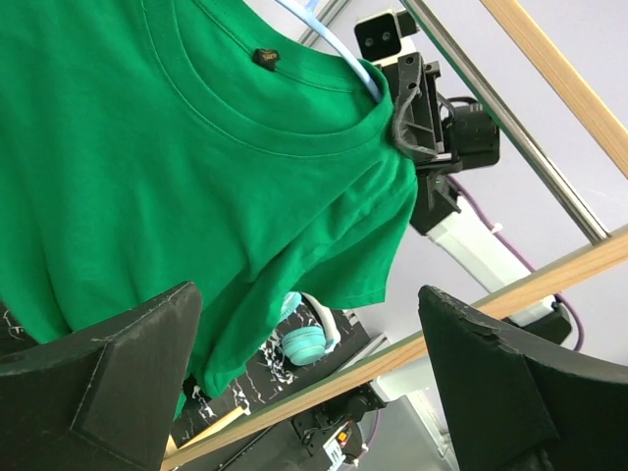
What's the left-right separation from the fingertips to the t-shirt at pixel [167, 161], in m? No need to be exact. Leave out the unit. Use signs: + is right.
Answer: -0.11
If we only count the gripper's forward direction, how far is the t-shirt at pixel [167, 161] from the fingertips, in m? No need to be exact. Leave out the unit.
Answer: 0.14
